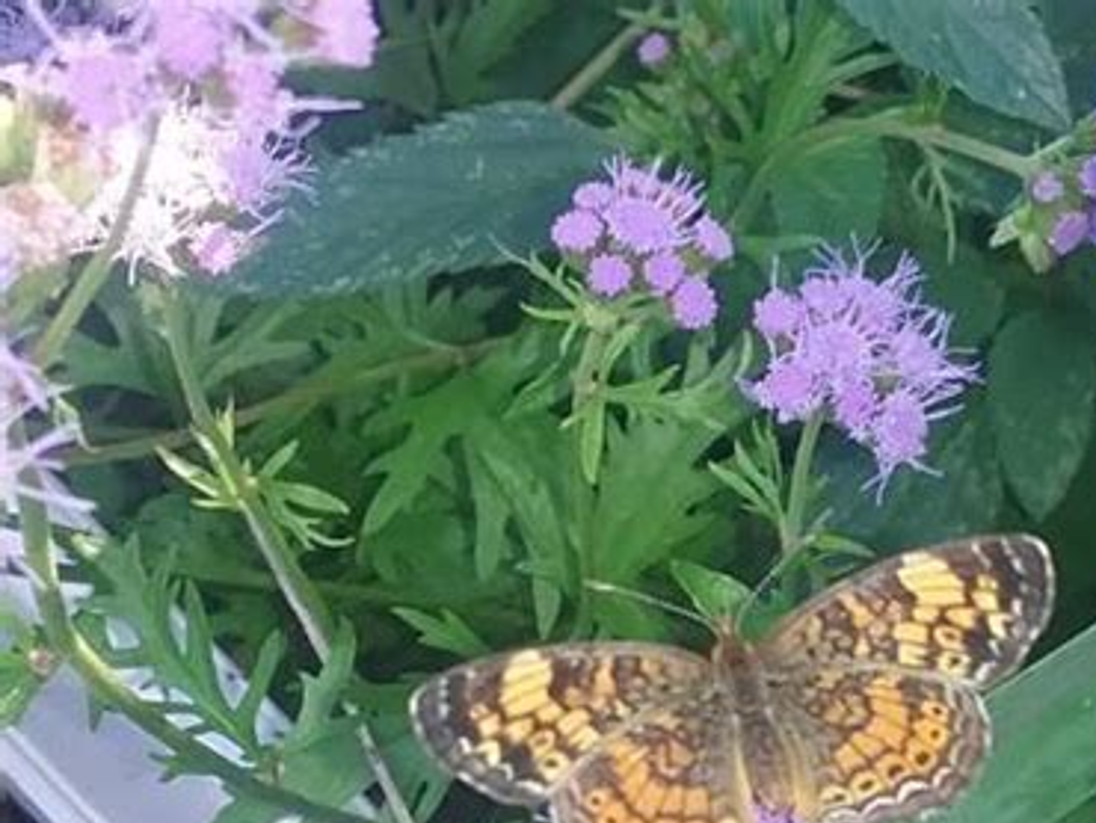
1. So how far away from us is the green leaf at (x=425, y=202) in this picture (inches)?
10.2
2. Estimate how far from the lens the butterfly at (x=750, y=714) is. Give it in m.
0.223
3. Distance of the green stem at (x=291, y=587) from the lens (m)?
0.243
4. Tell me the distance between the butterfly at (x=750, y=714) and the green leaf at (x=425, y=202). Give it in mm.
51
